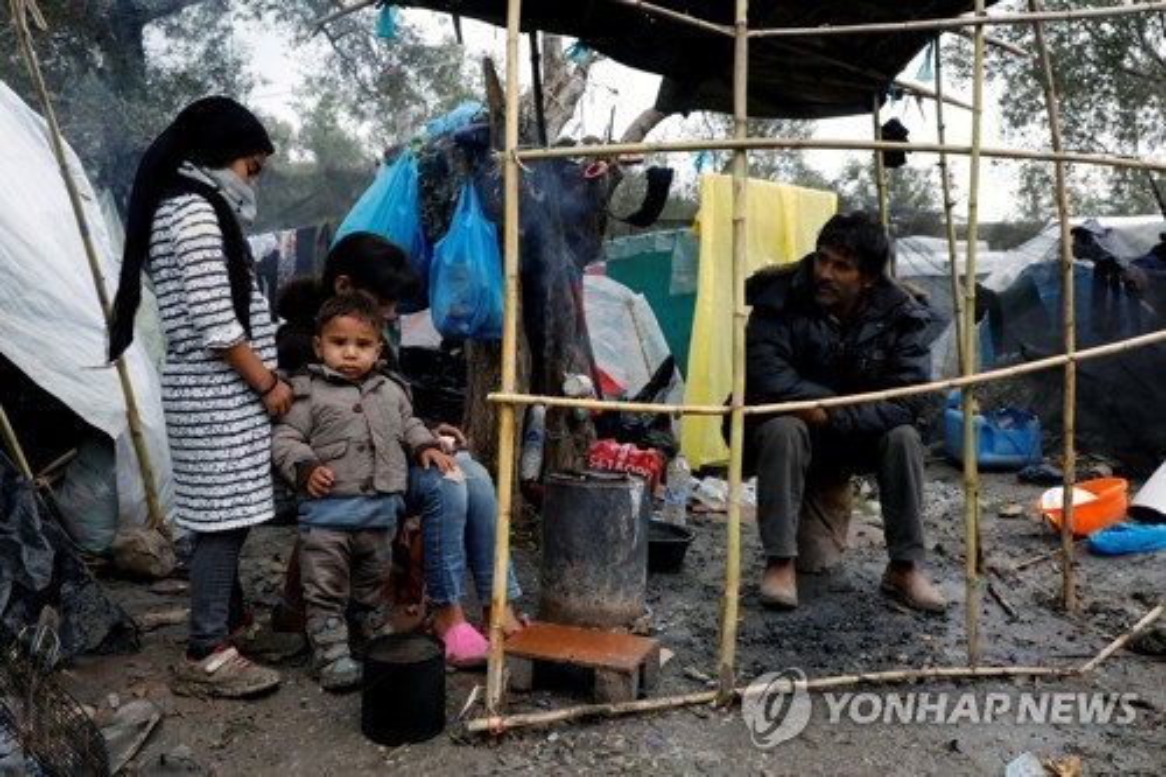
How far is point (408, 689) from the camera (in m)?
2.518
